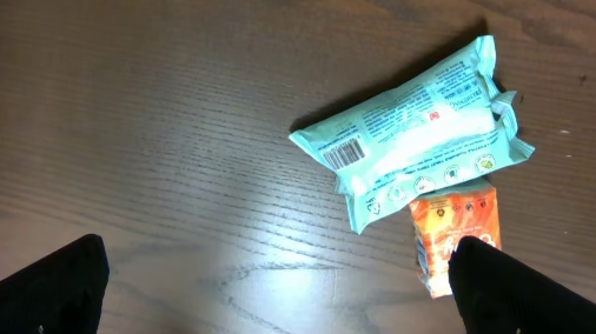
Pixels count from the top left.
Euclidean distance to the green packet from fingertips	16 centimetres
